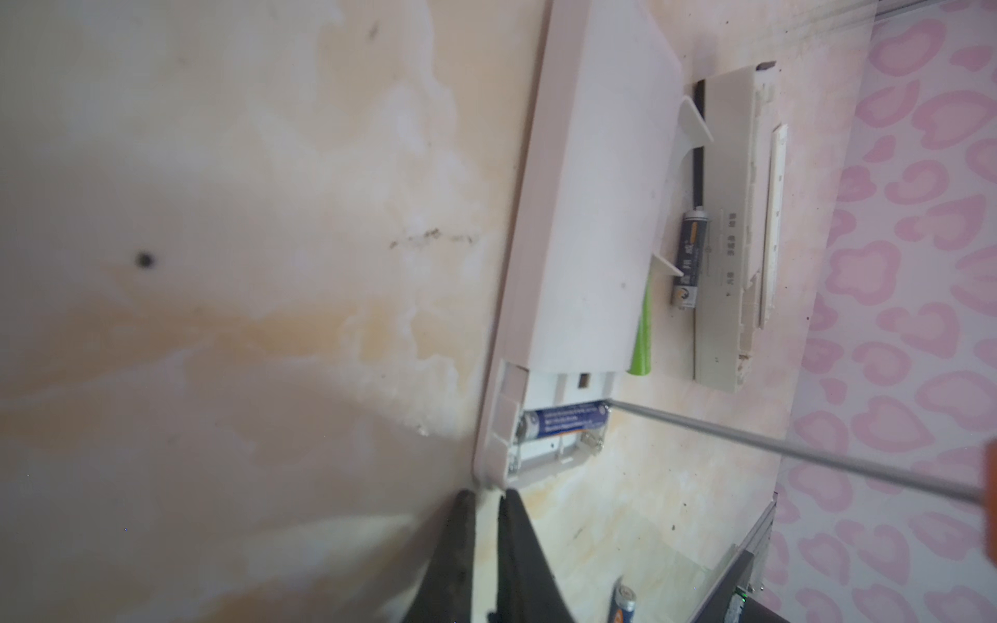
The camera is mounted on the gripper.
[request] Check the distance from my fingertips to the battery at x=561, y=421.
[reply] 3.2 cm.
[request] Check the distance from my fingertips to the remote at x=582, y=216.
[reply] 7.8 cm.
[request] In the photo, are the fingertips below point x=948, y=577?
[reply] No.
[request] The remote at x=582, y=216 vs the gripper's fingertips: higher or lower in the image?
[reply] Higher.
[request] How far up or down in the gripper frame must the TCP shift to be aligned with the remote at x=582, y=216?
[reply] 6.8 cm up.
